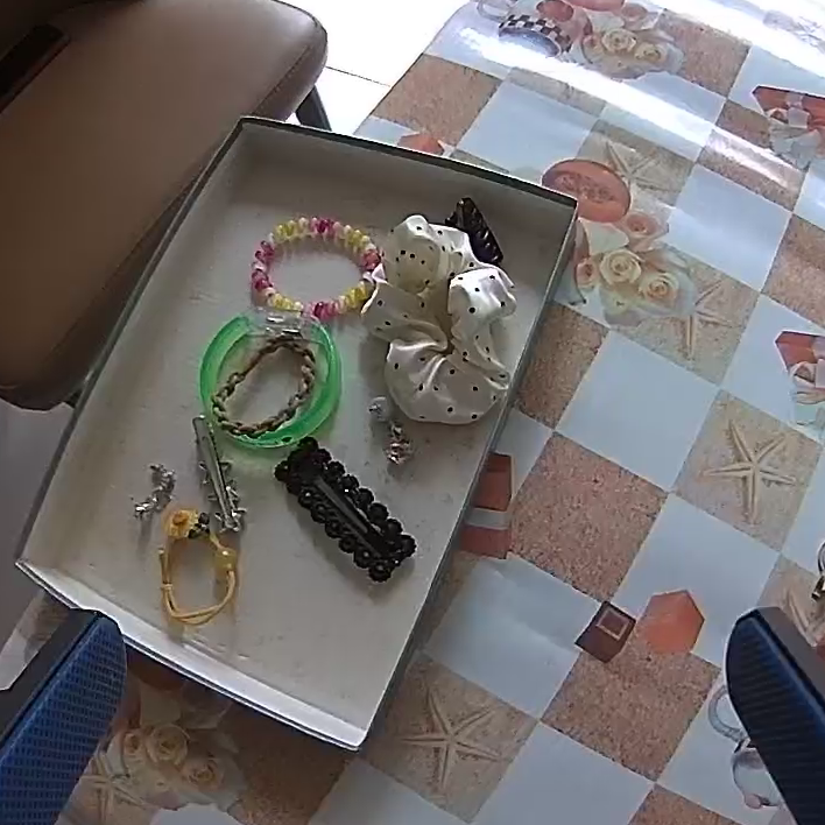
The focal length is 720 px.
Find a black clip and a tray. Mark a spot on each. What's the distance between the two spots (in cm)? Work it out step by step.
Black clip: at (361, 524), depth ≈ 34.2 cm
Tray: at (310, 646), depth ≈ 33.6 cm
Difference across the image ≈ 6.6 cm
Depth difference = 34.2 − 33.6 = 0.6 cm
Distance = √(difference across the image² + depth difference²) = √(6.6² + 0.6²) = 6.6 cm
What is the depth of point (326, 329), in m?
0.381
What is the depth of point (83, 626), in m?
0.102
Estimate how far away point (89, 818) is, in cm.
31.3
